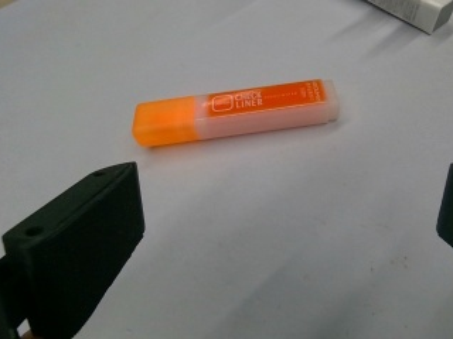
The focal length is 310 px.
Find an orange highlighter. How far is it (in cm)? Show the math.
Location: (290, 105)
Opposite edges: (133, 126), (337, 99)
Size in the image = √((337 − 133)² + (126 − 99)²) = 206 px
Physical size ≈ 11.5 cm
Distance from the camera = focal length × physical size / size in the image = 310 × 11.5 / 206 = 17.3 cm
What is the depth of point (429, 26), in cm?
20.2
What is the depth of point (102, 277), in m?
0.07
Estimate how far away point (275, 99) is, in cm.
17.3
